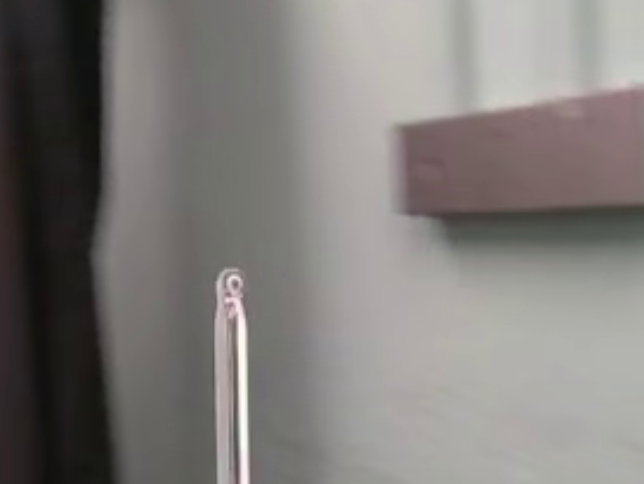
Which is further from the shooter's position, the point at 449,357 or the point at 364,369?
the point at 364,369

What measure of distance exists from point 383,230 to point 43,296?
1.229ft

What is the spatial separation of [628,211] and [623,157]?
0.178 ft

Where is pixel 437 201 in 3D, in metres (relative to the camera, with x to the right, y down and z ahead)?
(0.101, -0.036, 0.870)

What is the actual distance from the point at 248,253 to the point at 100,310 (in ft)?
0.768

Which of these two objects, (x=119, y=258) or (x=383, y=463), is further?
(x=119, y=258)

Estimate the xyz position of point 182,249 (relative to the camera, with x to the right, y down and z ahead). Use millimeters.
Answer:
(-205, 10, 1348)

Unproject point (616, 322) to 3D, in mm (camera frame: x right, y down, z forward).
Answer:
(225, 63, 764)

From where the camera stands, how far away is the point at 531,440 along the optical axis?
2.752 ft

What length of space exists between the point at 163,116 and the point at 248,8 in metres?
0.272

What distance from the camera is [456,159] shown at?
0.847 m

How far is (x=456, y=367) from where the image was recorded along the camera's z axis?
910 millimetres

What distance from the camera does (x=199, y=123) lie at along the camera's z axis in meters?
1.286

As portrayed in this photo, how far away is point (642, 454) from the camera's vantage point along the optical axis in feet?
2.462

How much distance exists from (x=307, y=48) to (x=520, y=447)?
49.7 cm

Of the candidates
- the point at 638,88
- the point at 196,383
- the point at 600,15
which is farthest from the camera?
the point at 196,383

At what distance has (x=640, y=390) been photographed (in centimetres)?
74.9

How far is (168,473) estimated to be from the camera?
143.1 cm

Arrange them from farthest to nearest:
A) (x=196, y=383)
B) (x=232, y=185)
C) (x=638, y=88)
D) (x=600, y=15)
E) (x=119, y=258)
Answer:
(x=119, y=258)
(x=196, y=383)
(x=232, y=185)
(x=600, y=15)
(x=638, y=88)

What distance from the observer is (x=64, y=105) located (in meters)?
1.013

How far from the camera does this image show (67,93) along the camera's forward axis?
101.7 centimetres

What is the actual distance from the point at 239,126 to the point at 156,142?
0.243 metres

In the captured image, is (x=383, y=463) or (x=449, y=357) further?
(x=383, y=463)
